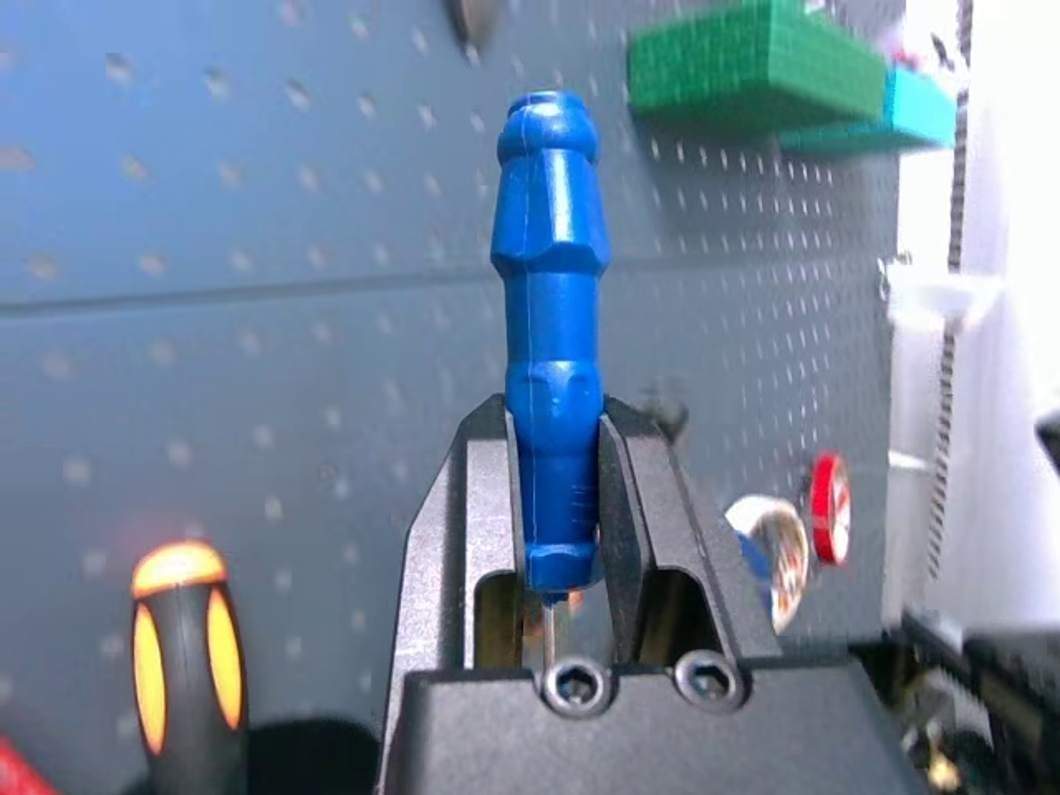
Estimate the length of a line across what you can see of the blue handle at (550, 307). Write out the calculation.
Physical span ≈ 13.5 cm
Endpoints: (550, 91), (550, 590)
Apparent span = 590 − 91 = 499 px
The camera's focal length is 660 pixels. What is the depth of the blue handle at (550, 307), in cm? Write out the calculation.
Distance from the camera = focal length × physical span ÷ apparent span = 660 × 13.5 ÷ 499 = 17.9 cm
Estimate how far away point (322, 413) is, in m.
0.219
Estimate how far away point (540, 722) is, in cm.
8.3
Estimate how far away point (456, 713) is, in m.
0.084
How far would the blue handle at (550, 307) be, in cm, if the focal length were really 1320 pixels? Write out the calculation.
Distance from the camera = focal length × physical span ÷ apparent span = 1320 × 13.5 ÷ 499 = 35.7 cm
